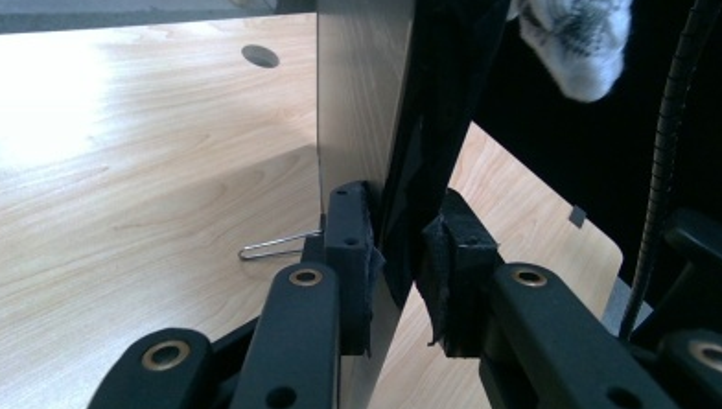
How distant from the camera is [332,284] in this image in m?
0.07

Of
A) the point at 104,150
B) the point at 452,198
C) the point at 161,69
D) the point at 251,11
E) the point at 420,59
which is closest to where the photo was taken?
the point at 420,59

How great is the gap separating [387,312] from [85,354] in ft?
0.74

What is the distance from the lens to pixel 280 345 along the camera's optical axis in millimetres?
58

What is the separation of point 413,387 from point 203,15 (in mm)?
1913

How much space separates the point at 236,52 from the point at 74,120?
8.70 inches

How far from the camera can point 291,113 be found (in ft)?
1.54

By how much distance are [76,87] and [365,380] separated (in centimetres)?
38.5

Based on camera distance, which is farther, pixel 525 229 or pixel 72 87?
pixel 525 229

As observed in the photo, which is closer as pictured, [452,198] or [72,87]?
[452,198]

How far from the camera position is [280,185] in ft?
1.28

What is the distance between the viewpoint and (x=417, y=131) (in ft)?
0.25

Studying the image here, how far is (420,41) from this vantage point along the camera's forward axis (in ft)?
0.22

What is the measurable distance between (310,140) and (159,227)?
0.20m

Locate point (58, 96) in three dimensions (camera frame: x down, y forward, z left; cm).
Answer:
(-9.6, 34.9, 27.0)

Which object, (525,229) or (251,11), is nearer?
(525,229)

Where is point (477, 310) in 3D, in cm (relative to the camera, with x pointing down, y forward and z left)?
(2.2, 8.3, -2.4)

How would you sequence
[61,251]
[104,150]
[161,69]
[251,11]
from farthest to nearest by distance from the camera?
[251,11] > [161,69] > [104,150] > [61,251]

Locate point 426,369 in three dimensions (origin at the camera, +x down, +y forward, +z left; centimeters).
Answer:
(13.5, 32.5, -5.3)

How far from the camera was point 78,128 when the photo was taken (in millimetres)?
337

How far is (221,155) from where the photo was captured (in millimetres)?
383

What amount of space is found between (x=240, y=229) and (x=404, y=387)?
7.27 inches

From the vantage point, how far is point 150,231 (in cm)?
30.4
